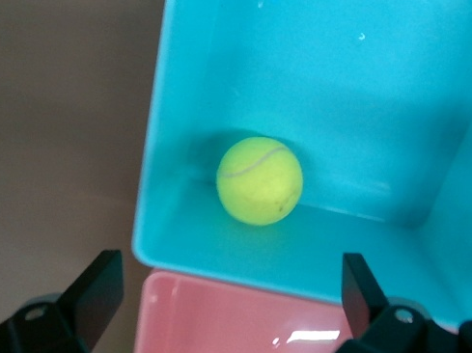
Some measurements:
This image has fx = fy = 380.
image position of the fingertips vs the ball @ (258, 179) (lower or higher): lower
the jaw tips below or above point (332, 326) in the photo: above
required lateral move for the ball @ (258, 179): right
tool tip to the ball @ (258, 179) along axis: 0.107 m
